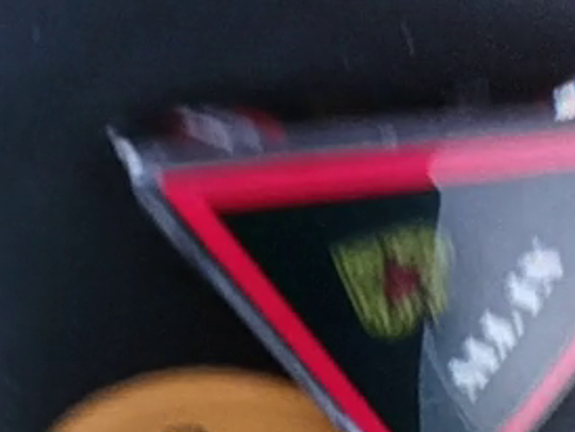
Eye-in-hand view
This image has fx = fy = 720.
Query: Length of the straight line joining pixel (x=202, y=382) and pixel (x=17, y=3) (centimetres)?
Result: 4.6 centimetres.
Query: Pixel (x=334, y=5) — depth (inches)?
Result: 2.6 inches.
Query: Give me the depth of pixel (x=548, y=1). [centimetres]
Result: 7.0 centimetres.
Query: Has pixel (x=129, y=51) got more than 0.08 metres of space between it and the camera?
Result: No.
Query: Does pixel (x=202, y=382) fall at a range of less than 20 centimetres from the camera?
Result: Yes.
